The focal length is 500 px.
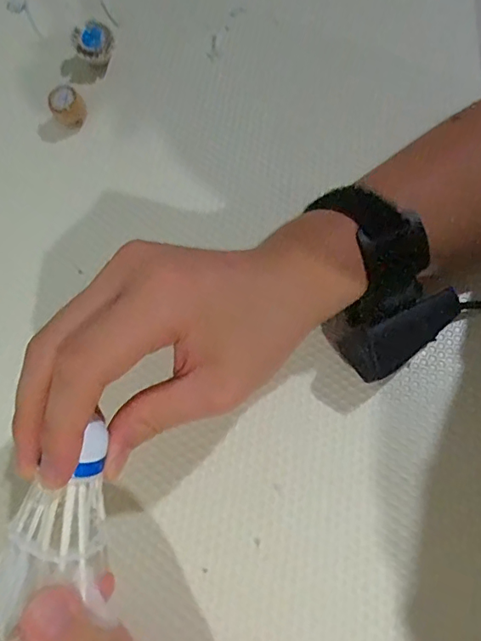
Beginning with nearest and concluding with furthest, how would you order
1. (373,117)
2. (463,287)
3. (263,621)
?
(263,621) < (463,287) < (373,117)

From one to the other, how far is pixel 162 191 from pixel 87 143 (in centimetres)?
7.4

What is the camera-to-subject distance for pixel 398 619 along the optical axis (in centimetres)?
26.0

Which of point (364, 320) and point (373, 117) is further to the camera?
point (373, 117)

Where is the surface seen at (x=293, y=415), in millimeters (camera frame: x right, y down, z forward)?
(32, 57, 303)

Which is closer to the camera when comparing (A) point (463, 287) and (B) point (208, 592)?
(B) point (208, 592)

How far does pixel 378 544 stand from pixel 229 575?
0.08 meters

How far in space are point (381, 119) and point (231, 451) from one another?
52.3cm

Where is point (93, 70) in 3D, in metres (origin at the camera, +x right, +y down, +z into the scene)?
(-0.120, -0.204, 0.409)

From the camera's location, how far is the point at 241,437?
297 mm

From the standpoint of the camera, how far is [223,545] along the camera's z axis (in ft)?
0.90

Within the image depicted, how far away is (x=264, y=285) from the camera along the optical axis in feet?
0.77

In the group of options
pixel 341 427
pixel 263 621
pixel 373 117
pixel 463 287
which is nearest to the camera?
pixel 263 621

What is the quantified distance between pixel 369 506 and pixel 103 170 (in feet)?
0.95

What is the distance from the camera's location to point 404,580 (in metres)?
0.27

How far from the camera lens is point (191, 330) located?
0.670ft

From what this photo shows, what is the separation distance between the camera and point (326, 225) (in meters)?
0.27

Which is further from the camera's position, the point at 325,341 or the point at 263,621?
the point at 325,341

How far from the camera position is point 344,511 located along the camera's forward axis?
282mm

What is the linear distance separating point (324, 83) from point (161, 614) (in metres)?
0.59

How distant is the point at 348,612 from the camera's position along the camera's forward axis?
0.858ft

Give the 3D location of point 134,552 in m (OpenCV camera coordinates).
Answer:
(-0.057, 0.125, 0.271)

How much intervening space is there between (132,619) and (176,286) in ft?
0.58
